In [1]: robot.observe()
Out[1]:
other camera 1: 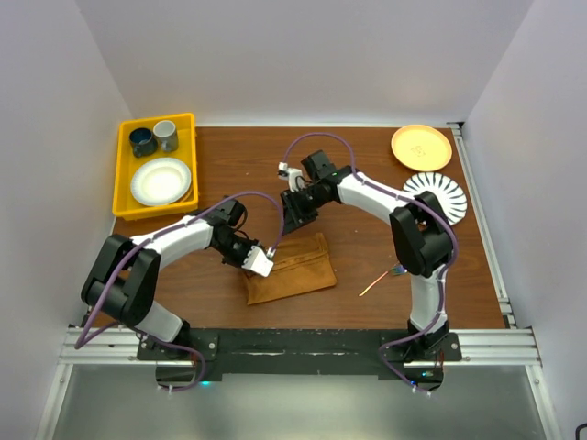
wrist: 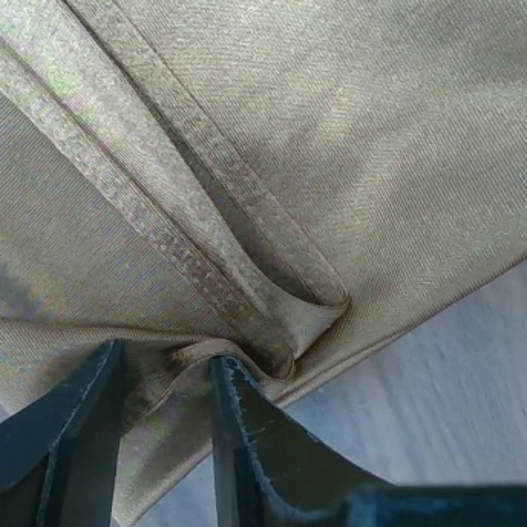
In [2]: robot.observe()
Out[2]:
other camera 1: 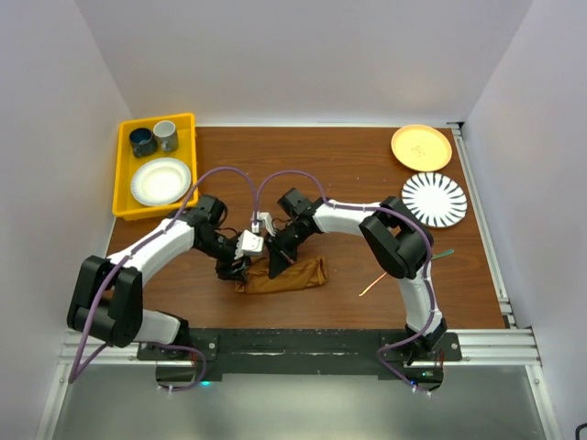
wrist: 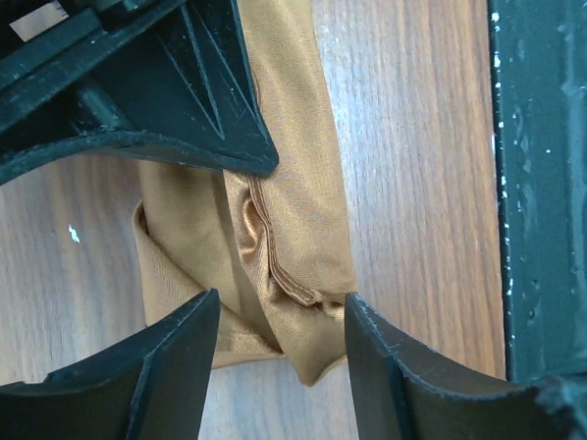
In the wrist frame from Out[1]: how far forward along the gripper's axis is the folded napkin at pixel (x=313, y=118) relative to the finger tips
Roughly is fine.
The axial distance from the jaws to the folded napkin at pixel (x=313, y=118) is 27 mm.
